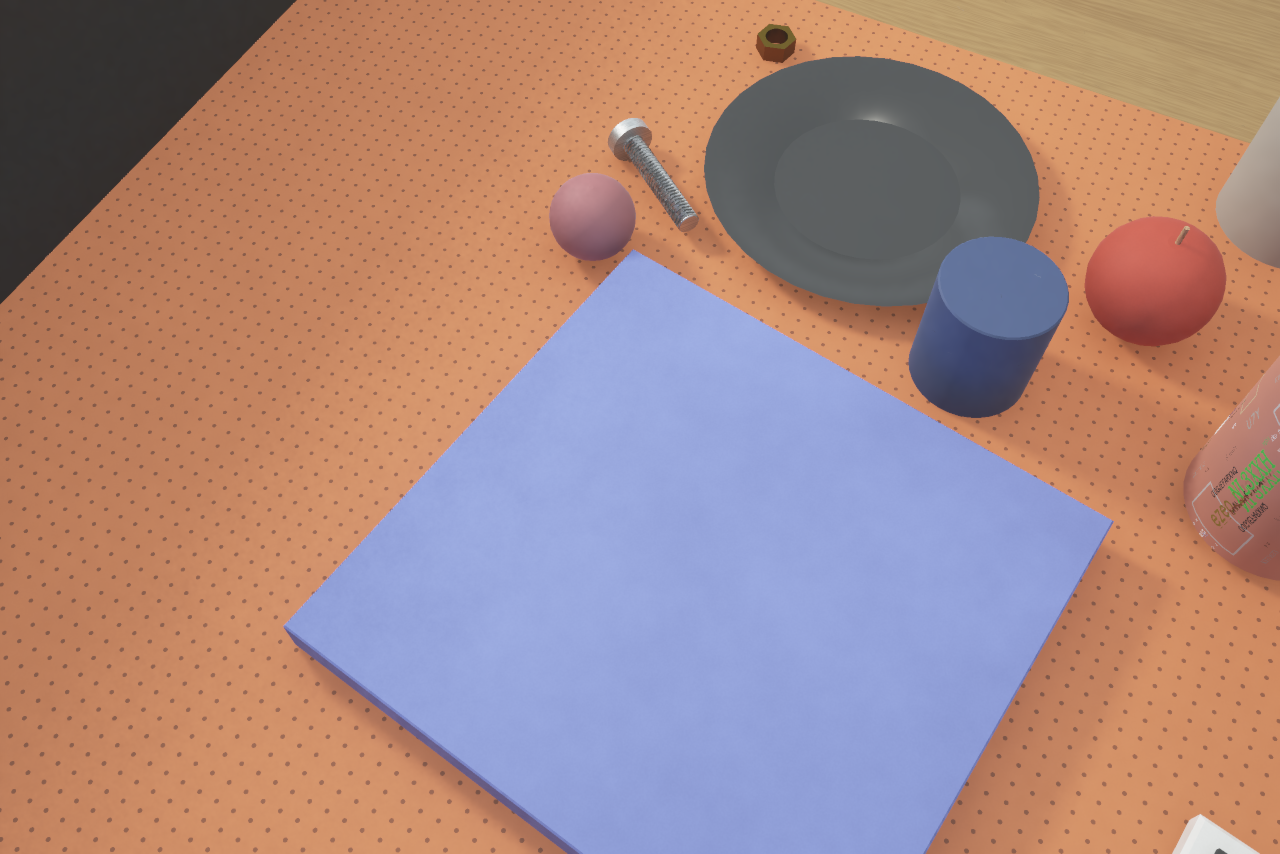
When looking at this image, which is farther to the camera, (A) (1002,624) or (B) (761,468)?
(B) (761,468)

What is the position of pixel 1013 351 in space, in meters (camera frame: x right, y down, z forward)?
(0.159, -0.032, 0.499)

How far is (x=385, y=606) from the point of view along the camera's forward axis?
1.553ft

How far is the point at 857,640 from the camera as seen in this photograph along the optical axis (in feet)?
1.533

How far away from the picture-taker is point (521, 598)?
476mm

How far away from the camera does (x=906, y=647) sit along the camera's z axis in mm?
466

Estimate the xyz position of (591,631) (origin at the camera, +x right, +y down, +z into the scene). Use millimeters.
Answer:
(-19, 82, 468)

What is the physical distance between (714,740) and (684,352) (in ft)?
0.587

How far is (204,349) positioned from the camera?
56.3 cm

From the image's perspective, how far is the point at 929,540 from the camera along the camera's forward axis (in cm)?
49.0

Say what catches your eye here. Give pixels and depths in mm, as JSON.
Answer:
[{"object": "nut", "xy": [779, 37], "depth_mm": 671}, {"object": "cylinder", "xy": [986, 326], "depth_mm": 494}]

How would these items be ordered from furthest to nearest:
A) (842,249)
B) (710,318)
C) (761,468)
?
(842,249) → (710,318) → (761,468)

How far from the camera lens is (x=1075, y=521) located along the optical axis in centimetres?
49.5

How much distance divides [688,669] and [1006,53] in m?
1.464

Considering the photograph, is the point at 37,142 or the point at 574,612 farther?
the point at 37,142

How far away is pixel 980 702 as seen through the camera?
455mm

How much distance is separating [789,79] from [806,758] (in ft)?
1.221

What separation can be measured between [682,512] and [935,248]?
205 mm
